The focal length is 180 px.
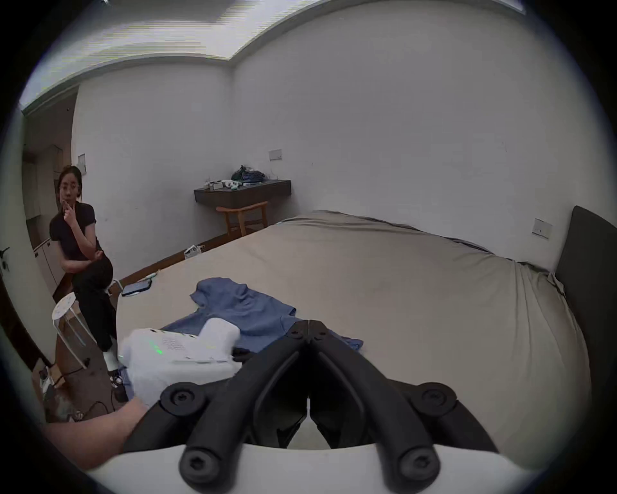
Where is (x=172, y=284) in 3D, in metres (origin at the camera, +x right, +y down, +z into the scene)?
(-0.576, 0.155, 0.626)

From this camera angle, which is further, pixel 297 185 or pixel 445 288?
pixel 297 185

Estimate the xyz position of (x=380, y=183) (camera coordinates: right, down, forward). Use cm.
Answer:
(48.4, -42.7, 112.2)

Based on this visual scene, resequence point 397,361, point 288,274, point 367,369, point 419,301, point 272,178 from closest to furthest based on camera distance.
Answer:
point 367,369
point 397,361
point 419,301
point 288,274
point 272,178

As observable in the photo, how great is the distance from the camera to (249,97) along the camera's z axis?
1490 millimetres

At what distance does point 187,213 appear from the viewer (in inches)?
68.63

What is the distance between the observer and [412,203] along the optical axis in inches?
40.66

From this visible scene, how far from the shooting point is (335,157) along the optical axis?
1.25 m

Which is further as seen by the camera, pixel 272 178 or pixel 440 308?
pixel 272 178

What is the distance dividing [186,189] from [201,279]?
1554 mm

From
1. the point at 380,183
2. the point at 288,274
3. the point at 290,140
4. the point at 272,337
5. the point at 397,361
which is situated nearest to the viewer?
the point at 397,361

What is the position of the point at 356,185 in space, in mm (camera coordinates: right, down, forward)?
(348, -442, 1235)

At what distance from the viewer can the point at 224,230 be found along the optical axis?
2108mm

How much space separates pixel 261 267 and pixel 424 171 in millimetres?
1068

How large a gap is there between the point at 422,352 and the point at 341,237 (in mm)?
715

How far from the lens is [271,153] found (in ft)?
5.28

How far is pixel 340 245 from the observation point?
89.8 centimetres

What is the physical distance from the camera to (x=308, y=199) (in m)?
1.56

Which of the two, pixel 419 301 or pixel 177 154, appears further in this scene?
pixel 177 154

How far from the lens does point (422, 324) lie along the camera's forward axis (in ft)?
1.39

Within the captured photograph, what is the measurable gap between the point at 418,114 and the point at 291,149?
3.470 ft

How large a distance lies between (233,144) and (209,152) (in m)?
0.31

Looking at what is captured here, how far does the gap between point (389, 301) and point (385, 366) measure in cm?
23.0
